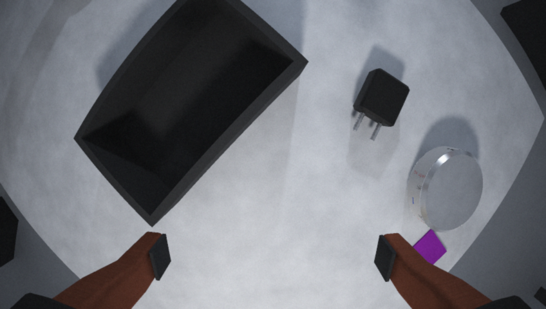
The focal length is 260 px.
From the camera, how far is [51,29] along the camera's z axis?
21.1 cm

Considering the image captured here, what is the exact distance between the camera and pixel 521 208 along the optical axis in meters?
0.96

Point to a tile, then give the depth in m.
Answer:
(430, 247), 0.246 m

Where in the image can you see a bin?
[185, 100]

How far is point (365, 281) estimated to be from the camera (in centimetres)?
25.5

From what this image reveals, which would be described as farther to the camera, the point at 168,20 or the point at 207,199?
the point at 207,199

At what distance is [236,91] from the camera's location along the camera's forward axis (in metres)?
0.22

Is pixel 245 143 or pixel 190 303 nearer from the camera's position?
pixel 245 143

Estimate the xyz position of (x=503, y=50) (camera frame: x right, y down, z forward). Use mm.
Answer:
(287, -129, 210)

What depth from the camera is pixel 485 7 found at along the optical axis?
798 millimetres

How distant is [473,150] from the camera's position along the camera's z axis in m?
0.23

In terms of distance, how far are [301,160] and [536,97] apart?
5.190 feet

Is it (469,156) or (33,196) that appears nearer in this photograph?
(469,156)

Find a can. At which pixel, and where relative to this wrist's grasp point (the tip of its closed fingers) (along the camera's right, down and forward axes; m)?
[445, 188], offset (0.161, -0.012, 0.093)

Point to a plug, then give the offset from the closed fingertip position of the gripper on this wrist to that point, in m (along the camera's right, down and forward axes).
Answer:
[380, 100], offset (0.091, -0.089, 0.091)

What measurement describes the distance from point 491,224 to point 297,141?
1390 millimetres

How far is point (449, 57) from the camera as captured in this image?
216mm

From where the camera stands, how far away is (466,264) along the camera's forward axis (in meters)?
1.00

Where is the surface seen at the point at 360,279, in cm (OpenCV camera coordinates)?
(9.8, 14.0, 25.5)

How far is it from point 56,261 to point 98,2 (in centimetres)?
155.7

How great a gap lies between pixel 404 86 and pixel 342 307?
25.1 cm
